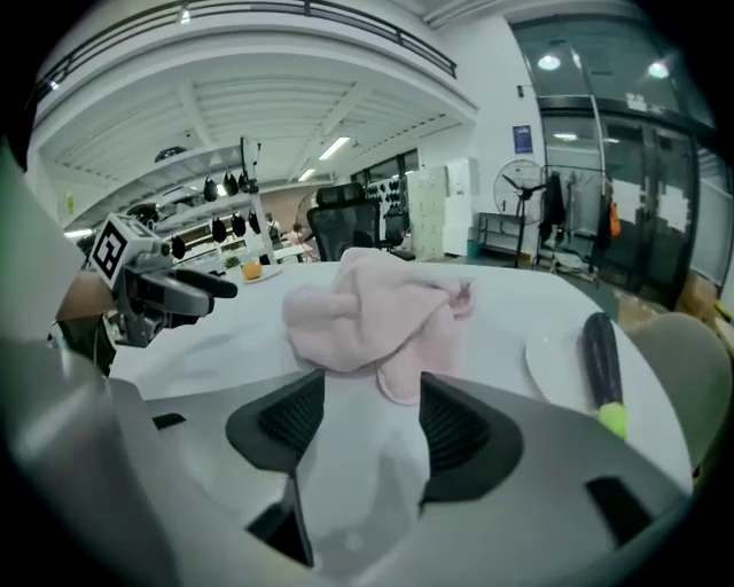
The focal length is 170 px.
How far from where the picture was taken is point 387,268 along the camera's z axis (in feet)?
0.716

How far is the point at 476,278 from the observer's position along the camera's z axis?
0.329 metres

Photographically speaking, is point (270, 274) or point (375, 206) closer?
point (270, 274)

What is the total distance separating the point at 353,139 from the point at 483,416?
394.3 centimetres

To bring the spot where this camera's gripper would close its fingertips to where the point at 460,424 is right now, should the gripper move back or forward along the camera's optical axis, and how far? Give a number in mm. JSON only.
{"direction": "back", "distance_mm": 50}

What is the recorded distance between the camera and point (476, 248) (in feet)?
8.461

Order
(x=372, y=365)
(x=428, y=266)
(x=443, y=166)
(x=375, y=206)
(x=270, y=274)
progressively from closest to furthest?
(x=372, y=365) < (x=428, y=266) < (x=270, y=274) < (x=375, y=206) < (x=443, y=166)

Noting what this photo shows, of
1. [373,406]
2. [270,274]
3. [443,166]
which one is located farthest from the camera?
[443,166]

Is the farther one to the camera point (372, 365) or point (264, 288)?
point (264, 288)

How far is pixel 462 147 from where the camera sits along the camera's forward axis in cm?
230.8

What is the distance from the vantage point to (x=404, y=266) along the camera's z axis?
231 mm

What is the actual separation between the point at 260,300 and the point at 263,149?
399.7 centimetres

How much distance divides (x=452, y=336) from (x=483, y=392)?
131 millimetres

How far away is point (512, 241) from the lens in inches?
87.90

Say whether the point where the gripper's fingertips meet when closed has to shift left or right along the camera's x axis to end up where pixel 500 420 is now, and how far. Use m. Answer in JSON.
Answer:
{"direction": "right", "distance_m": 0.054}

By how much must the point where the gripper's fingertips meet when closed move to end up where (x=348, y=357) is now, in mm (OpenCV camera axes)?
(-15, 18, 69)

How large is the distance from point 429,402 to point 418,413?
0.063 meters

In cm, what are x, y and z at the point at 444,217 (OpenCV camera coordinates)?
(137.1, -132.1, 285.4)

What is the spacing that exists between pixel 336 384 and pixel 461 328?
6.53 inches

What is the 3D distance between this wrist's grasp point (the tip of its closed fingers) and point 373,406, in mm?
57

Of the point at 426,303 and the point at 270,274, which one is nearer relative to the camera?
the point at 426,303

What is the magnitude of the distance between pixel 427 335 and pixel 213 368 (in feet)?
0.954

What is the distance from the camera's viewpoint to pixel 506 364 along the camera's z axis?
144 mm

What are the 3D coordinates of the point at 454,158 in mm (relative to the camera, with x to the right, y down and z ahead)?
(1566, -2394, 2513)

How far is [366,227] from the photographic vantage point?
117.9 centimetres

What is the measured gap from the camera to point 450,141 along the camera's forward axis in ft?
7.962

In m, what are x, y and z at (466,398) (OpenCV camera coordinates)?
(0.041, 0.046, 0.061)
